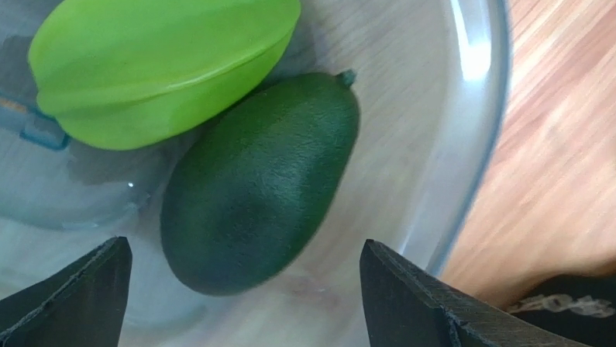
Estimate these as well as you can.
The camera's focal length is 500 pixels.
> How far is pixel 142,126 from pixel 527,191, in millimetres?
184 millimetres or so.
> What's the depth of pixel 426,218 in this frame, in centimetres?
Maybe 25.0 centimetres.
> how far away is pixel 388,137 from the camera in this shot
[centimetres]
23.5 centimetres or so.
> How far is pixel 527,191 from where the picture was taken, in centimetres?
The depth is 25.6 centimetres.
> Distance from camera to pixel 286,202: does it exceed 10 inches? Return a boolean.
False
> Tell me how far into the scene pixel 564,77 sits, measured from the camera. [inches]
9.6 inches.
